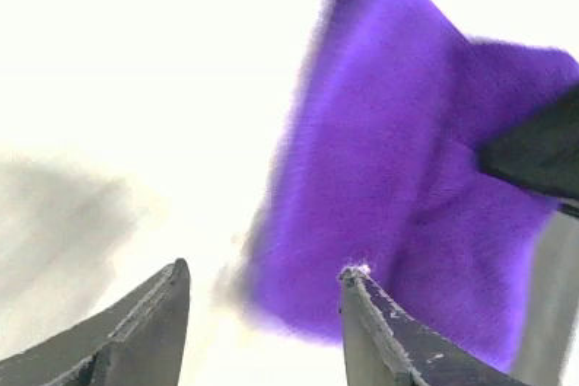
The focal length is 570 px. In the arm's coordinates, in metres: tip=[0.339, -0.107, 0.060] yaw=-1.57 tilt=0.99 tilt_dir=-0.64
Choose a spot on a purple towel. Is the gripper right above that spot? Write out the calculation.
Purple towel: at (381, 190)
Spot straight below the gripper: (168, 249)
Error right in the image: about 0.097 m
Error up in the image: about 0.015 m
Image right, in the arm's axes = (cos(yaw), sin(yaw)) = (cos(-1.57), sin(-1.57)) = (0.001, -1.000)
Image up, in the arm's axes = (-sin(yaw), cos(yaw)) = (1.000, 0.001)
Move = error right * image right + error up * image up = 0.097 * (0.001, -1.000) + 0.015 * (1.000, 0.001) = (0.015, -0.097) m
New position = tip + move = (0.339, -0.107) + (0.015, -0.097) = (0.354, -0.204) m
Length of the move = sqrt(0.015^2 + (-0.097)^2) = 0.098 m
Lined up (within 0.02 m)? 0.098 >= 0.02, so no
